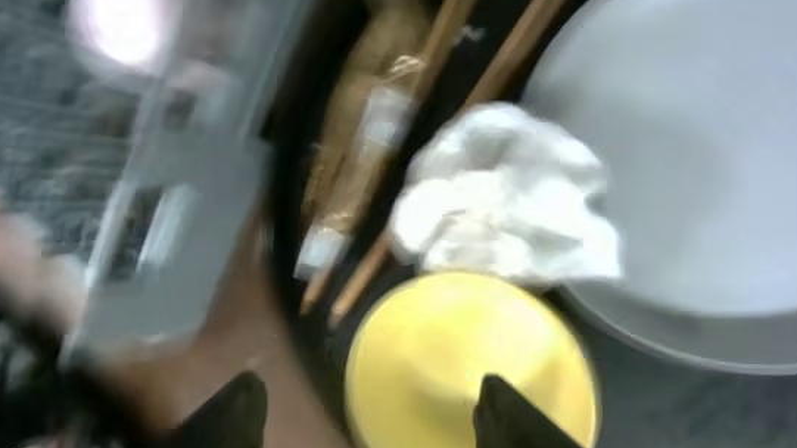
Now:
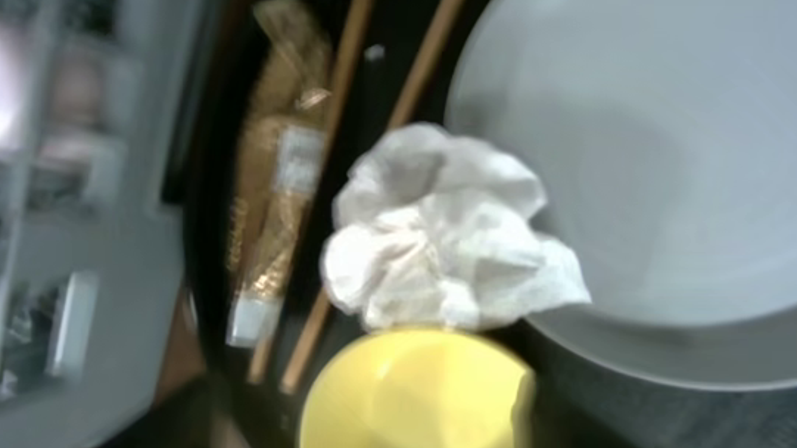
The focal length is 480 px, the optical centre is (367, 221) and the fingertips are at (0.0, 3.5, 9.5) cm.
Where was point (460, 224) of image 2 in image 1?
[526, 193]
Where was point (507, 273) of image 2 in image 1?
[557, 241]
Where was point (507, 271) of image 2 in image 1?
[557, 240]
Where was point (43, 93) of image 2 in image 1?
[184, 26]
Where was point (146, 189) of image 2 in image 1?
[241, 120]
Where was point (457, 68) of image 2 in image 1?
[543, 58]
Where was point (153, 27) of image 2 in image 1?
out of view
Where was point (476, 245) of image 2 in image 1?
[535, 214]
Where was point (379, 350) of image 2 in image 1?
[437, 287]
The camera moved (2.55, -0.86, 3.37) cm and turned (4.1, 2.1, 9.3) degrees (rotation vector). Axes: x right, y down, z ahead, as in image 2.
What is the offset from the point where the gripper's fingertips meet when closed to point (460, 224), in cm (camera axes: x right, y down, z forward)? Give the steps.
Same point in image 1: (526, 193)
Lens distortion: small
Without the rotation = (526, 193) rotated by (-4.1, -2.1, -9.3) degrees = (503, 204)
Disparity in x = 503 - 460 = 43 px
Pixels from centre = 503 - 367 = 136 px
Depth = (focal length · move right - pixels from centre · move ahead) / disparity = (480 · 2.55 - 136 · 3.37) / 43 = (1224 - 458.32) / 43 = 765.68 / 43 = 17.8 cm
Right of the camera = (x - centre x) · depth / focal length = (460 - 367) · 17.8 / 480 = 3.4 cm
Down from the camera = (y - centre y) · depth / focal length = (224 - 221) · 17.8 / 480 = 0.1 cm
From the fingertips = (right, down, depth) - fingertips = (3.4, 0.1, 17.8) - (0.0, 3.5, 9.5) = (3.4, -3.4, 8.3) cm
Between the fingers? no
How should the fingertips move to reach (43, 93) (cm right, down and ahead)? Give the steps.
Same point in image 1: (184, 26)
Lens distortion: small
Without the rotation = (184, 26) rotated by (-4.1, -2.1, -9.3) degrees = (142, 95)
Disparity in x = 142 - 43 = 99 px
Pixels from centre = 142 - 367 = -225 px
Depth = (focal length · move right - pixels from centre · move ahead) / disparity = (480 · 2.55 - (-225) · 3.37) / 99 = (1224 - (-758.25)) / 99 = 1982.25 / 99 = 20.0 cm
Right of the camera ≈ -13.7 cm
Down from the camera ≈ -5.4 cm
From the fingertips = (right, down, depth) - fingertips = (-13.7, -5.4, 20.0) - (0.0, 3.5, 9.5) = (-13.7, -8.9, 10.5) cm
Between the fingers? no
